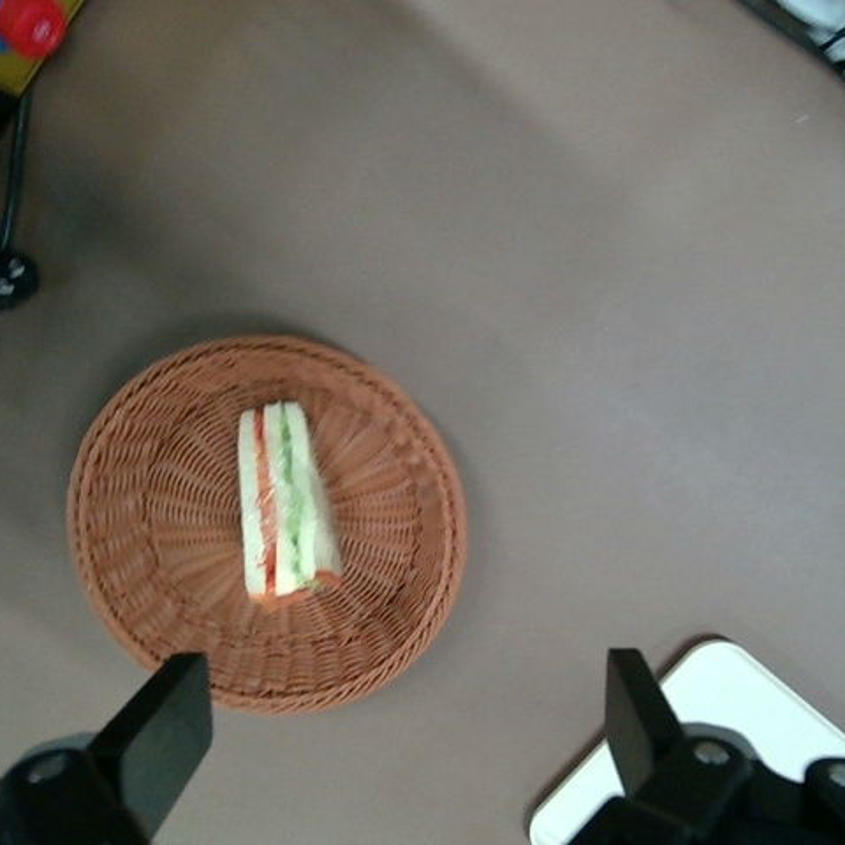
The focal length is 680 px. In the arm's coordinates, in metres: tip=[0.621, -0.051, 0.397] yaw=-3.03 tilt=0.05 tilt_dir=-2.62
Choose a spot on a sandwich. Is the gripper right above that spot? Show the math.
Sandwich: at (284, 500)
Going straight down, the gripper lands at: (460, 425)
Offset right in the image ≈ -0.119 m
Offset up in the image ≈ -0.037 m
Image right, in the arm's axes = (cos(yaw), sin(yaw)) = (cos(-3.03), sin(-3.03)) = (-0.994, -0.111)
Image up, in the arm's axes = (-sin(yaw), cos(yaw)) = (0.111, -0.994)
Move = offset right × image right + offset up × image up = -0.119 × (-0.994, -0.111) + (-0.037) × (0.111, -0.994) = (0.114, 0.050) m
New position = tip + move = (0.621, -0.051) + (0.114, 0.050) = (0.735, -0.001) m
Length of the move = √(0.114² + 0.050²) = 0.124 m
Lined up (within 0.02 m)? 0.124 ≥ 0.02, so no
